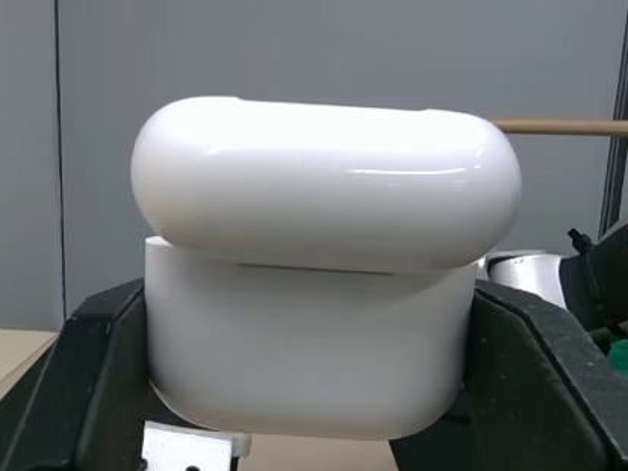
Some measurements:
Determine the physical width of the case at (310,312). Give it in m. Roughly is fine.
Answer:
0.05 metres.
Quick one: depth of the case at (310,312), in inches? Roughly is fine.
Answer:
3 inches.
